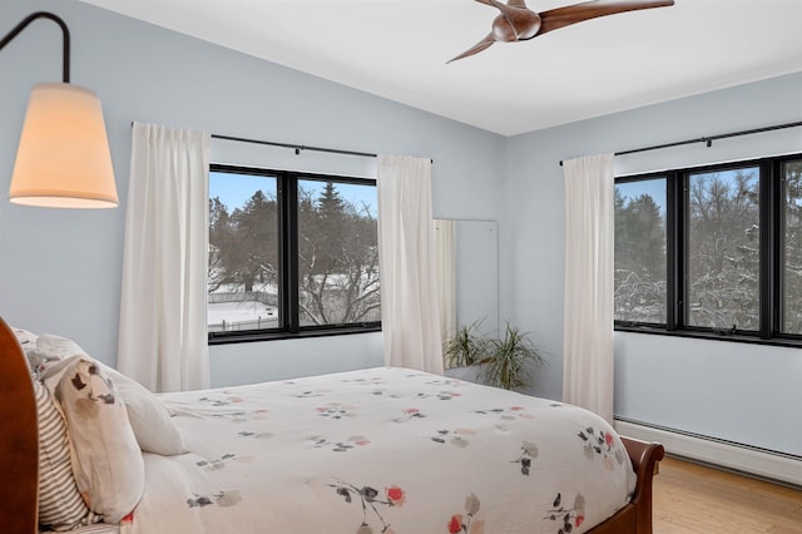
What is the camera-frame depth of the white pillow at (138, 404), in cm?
174.0
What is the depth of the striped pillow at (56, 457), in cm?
131.6
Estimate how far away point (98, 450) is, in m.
1.36
